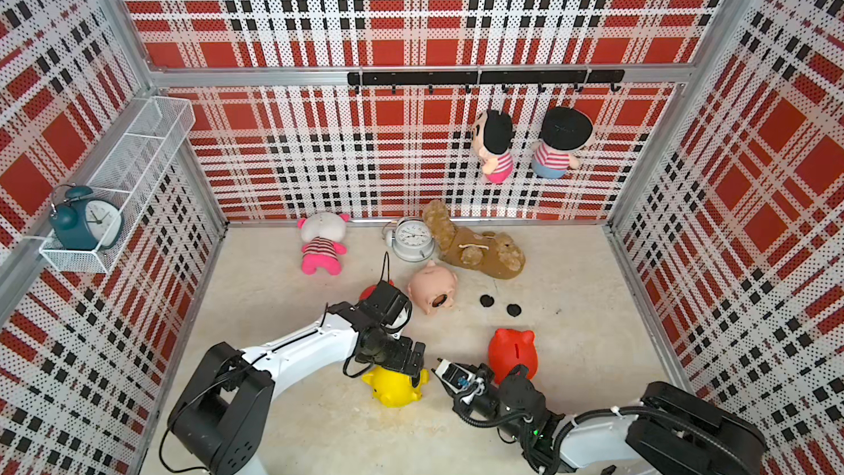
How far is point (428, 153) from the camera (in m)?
1.116
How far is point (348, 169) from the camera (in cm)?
115.8
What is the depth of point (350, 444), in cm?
84.2
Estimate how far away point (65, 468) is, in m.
0.701
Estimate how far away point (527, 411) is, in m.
0.636
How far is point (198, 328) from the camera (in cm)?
102.9
